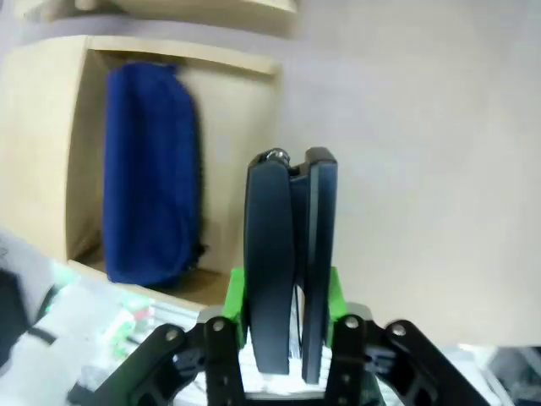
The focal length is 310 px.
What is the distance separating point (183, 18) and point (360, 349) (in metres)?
0.328

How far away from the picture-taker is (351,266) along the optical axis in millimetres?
355

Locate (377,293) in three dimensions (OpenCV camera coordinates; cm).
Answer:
(13.6, 10.8, 36.4)

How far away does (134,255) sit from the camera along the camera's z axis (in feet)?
0.869

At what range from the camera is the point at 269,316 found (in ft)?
0.412

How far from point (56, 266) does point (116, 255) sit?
423 millimetres

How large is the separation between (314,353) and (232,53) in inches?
8.39

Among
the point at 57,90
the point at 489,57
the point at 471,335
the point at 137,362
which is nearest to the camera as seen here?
the point at 137,362

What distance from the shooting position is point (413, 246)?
1.133 feet

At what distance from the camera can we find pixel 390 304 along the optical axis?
36.8cm

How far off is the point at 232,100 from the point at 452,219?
11.72 inches

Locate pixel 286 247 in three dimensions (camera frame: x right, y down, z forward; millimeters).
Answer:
(6, 15, 117)

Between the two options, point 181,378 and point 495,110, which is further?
point 495,110

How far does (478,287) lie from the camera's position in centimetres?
35.8

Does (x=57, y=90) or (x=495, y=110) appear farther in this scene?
(x=495, y=110)

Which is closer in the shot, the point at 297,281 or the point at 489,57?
the point at 297,281

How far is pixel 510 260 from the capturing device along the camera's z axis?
0.345 metres

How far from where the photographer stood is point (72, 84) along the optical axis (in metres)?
0.230

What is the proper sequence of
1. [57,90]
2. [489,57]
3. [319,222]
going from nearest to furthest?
1. [319,222]
2. [57,90]
3. [489,57]

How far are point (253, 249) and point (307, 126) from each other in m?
0.226

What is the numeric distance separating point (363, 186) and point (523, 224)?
26.3 centimetres

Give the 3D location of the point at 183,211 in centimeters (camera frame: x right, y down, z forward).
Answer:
(-8.7, 0.3, 29.4)

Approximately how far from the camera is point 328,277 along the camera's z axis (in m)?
0.118
